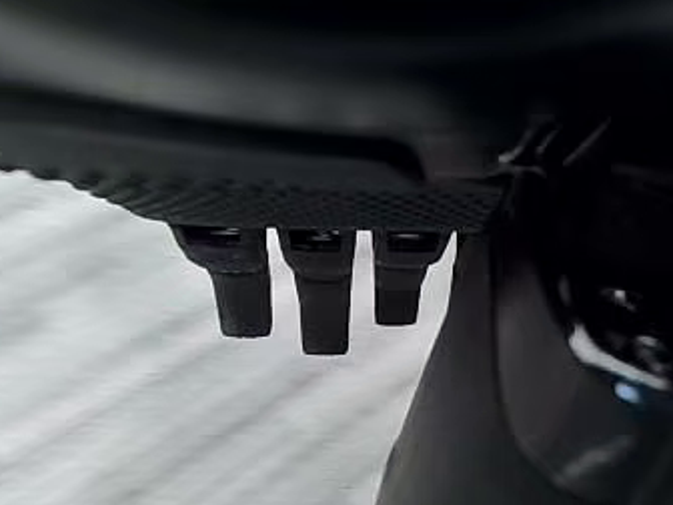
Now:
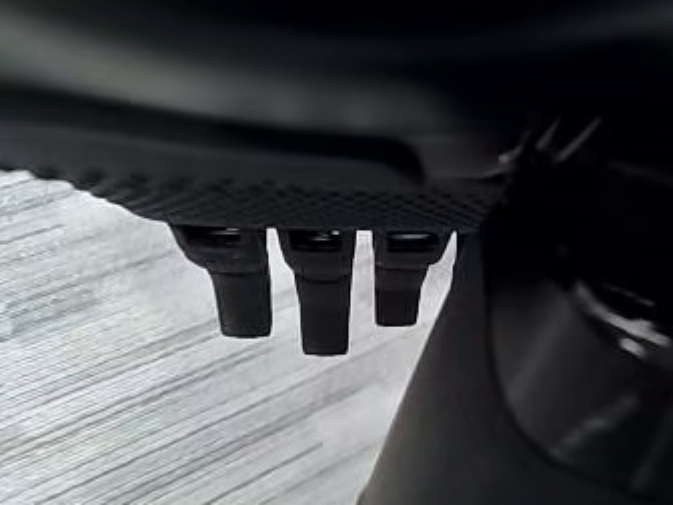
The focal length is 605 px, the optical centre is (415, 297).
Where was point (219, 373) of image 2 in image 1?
[186, 371]
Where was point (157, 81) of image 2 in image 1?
on the gripper
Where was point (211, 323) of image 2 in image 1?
[171, 323]
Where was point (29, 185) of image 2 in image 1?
out of view
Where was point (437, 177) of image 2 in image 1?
on the gripper
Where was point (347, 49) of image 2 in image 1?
on the gripper
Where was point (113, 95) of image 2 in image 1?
on the gripper
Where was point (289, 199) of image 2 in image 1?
on the gripper
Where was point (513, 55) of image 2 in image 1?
on the gripper
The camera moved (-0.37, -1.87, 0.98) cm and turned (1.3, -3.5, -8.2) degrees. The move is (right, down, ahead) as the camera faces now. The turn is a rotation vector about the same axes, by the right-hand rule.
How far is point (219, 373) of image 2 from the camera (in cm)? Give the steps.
Match in image 1: (186, 371)
Lens distortion: small
Without the rotation = (186, 371) rotated by (-1.3, 3.5, 8.2) degrees = (218, 353)
Shift in y = 353 - 373 = -20 px
Pixels from centre = 353 - 297 = 56 px
Depth = (focal length * move down - pixels from centre * move ahead) / shift = (605 * (-1.87) - 56 * 0.98) / (-20) = (-1131.35 - 54.88) / (-20) = -1186.23 / (-20) = 59.3 cm
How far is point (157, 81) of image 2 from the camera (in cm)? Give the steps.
Match in image 1: it moves with the camera, so can't triangulate
Depth ~ 5.8 cm
